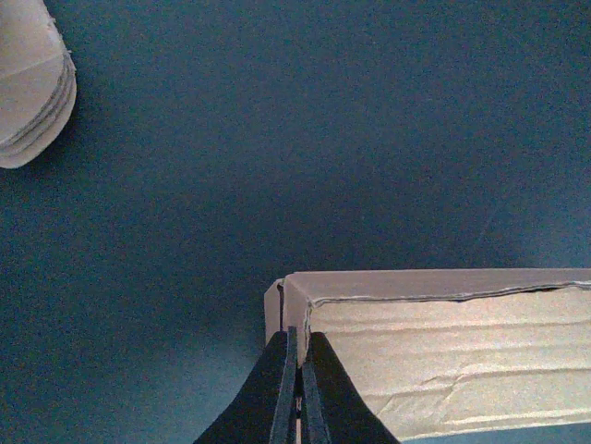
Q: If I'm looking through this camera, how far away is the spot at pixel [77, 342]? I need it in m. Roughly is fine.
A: 0.18 meters
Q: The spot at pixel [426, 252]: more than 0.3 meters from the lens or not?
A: no
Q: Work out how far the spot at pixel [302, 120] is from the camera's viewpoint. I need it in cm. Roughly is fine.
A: 23 centimeters
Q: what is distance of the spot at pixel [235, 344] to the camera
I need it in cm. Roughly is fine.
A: 19 centimeters
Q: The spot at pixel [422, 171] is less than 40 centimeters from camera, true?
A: yes
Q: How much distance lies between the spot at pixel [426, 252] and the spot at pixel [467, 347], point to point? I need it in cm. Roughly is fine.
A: 8 centimeters
